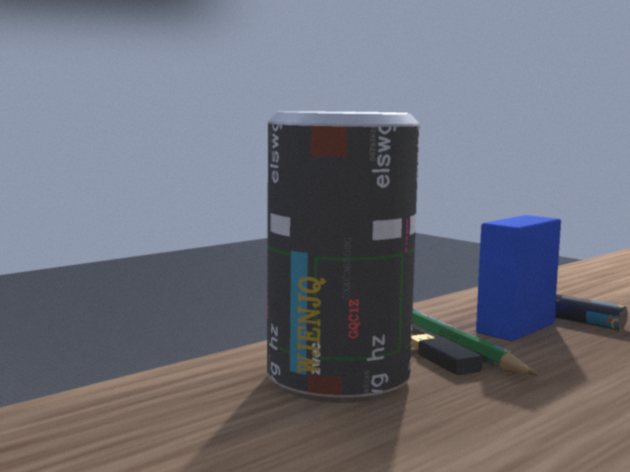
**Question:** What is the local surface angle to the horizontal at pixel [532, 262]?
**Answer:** 90°

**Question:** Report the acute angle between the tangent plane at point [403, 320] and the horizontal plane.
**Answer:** 90°

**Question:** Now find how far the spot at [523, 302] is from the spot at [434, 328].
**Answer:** 5.1 centimeters

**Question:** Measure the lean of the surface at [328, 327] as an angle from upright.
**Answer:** 0°

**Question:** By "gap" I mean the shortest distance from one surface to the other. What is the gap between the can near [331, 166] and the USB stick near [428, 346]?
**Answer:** 2.0 centimeters

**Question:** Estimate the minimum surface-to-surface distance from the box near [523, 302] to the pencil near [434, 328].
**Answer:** 2.0 centimeters

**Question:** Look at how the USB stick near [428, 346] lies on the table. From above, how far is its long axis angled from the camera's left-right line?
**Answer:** 65°

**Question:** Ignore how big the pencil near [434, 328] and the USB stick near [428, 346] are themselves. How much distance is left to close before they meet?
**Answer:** 0.6 centimeters

